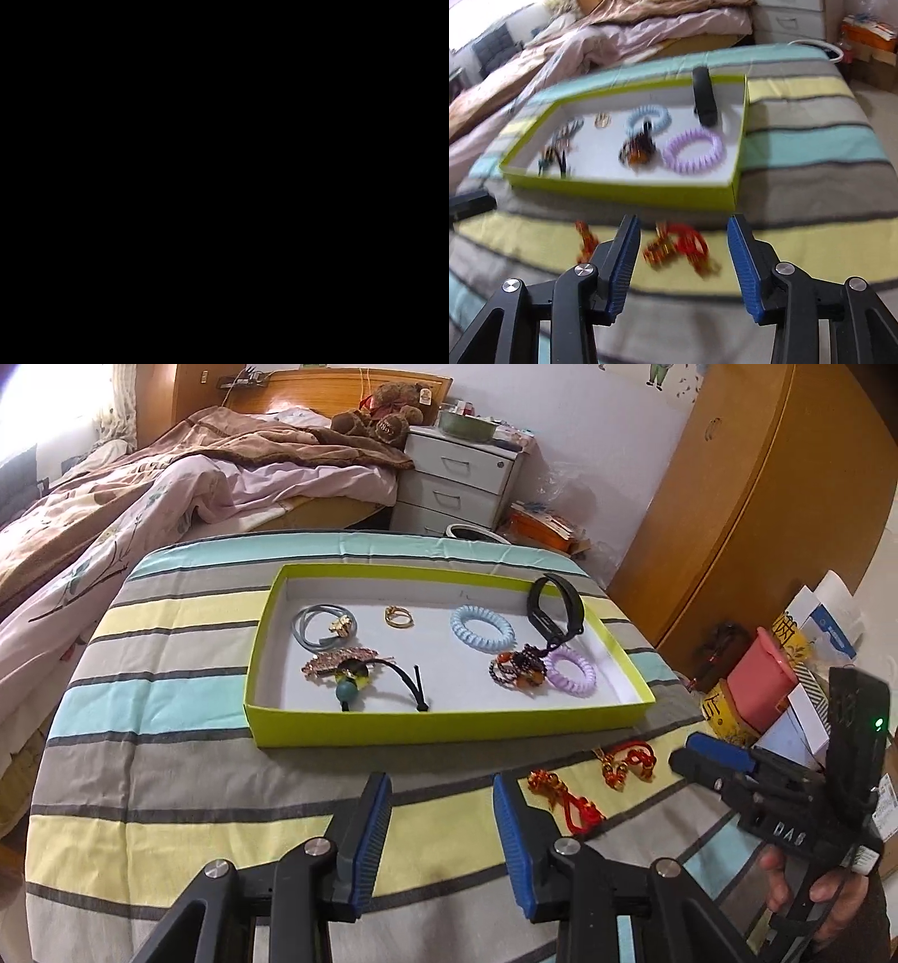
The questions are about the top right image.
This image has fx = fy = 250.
camera to the red tasselled charm at pixel (680,246) distance pls
(Unit: m)
=> 0.162
camera to the spot at (503,117) distance pls
(Unit: m)
=> 0.606
camera to the spot at (810,126) distance pls
(Unit: m)
=> 0.207
camera to the spot at (494,184) distance pls
(Unit: m)
=> 0.293
camera to the spot at (748,35) distance pls
(Unit: m)
=> 1.111
camera to the spot at (715,231) distance pls
(Unit: m)
=> 0.172
camera to the spot at (821,297) distance pls
(Unit: m)
=> 0.067
